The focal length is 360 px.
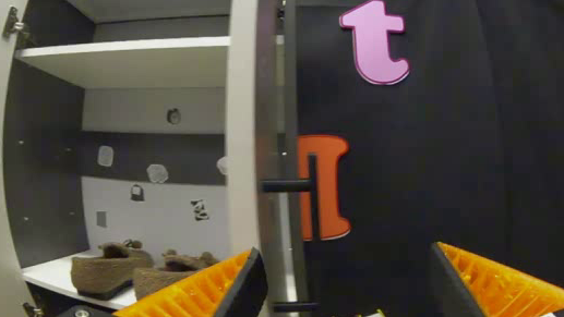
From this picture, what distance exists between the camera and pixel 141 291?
43.1 centimetres

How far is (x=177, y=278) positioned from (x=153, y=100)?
1.540 feet

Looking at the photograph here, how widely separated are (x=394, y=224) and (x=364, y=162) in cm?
21.0

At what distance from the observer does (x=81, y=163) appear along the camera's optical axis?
76.3 centimetres

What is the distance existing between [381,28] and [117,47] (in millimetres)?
760

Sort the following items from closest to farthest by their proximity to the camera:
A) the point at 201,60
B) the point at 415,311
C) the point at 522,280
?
the point at 522,280 < the point at 201,60 < the point at 415,311

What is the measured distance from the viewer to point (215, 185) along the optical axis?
760mm

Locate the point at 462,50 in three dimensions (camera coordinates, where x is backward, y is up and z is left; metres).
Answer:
(-0.877, 0.346, -0.529)

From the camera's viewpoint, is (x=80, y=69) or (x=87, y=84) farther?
(x=87, y=84)

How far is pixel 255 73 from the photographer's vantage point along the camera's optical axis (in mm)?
198

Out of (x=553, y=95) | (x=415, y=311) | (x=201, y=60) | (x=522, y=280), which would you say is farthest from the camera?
(x=415, y=311)

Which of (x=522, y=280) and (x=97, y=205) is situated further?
(x=97, y=205)

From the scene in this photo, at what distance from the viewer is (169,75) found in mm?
630

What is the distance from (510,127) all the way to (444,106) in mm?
214

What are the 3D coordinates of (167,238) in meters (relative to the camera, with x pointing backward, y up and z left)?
(-0.767, -0.219, 0.268)

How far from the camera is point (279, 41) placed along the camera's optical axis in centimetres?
41.4

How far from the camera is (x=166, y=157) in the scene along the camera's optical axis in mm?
761

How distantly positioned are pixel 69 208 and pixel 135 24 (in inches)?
20.33

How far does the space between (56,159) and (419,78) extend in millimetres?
966

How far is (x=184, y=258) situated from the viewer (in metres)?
0.547

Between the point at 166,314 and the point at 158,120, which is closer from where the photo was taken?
the point at 166,314

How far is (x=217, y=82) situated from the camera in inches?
27.40

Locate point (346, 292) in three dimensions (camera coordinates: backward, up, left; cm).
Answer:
(-89.6, -43.2, -15.8)
